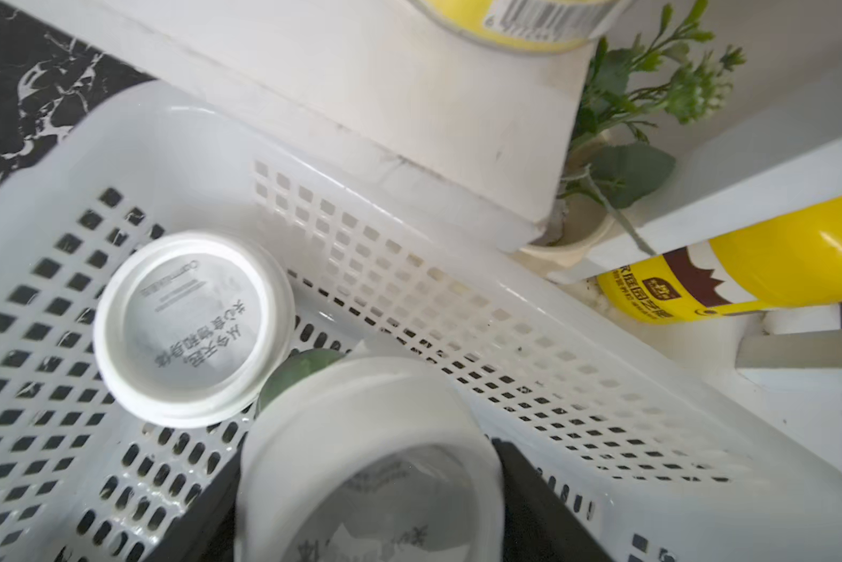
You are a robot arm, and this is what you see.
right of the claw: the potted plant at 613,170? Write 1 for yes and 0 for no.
1
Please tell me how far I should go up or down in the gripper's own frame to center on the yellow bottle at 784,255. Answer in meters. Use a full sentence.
In the gripper's frame, the vertical correction needed to align with the yellow bottle at 784,255 is 0.02 meters up.
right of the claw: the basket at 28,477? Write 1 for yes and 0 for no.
0
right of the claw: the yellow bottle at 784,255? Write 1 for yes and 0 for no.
1
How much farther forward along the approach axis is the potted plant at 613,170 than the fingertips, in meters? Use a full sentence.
Along the tool axis, the potted plant at 613,170 sits beyond the tool tip by 0.10 meters.
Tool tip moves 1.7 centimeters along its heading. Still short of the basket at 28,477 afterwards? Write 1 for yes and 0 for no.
1
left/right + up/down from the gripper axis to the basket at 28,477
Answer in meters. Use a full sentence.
Aligning the claw with the basket at 28,477 in the tool frame takes 0.15 meters left and 0.06 meters down.
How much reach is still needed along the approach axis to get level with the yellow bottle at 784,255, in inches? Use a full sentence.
Counting only the direction the gripper points, the yellow bottle at 784,255 is ahead of the jaw tips by 3 inches.
